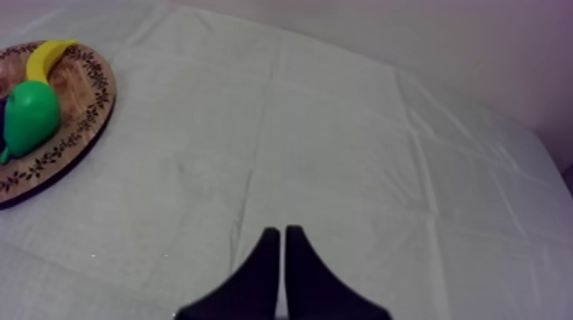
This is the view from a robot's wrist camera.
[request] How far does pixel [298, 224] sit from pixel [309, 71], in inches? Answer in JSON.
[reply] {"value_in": 11.5}
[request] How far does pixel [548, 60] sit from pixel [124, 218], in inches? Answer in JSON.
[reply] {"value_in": 32.3}
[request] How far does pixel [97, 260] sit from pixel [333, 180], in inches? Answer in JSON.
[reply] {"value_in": 10.1}
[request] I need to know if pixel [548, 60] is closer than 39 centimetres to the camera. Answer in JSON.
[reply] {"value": false}
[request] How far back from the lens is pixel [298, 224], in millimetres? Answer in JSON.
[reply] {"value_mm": 312}
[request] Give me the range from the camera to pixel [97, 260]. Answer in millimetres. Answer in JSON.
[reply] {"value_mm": 232}
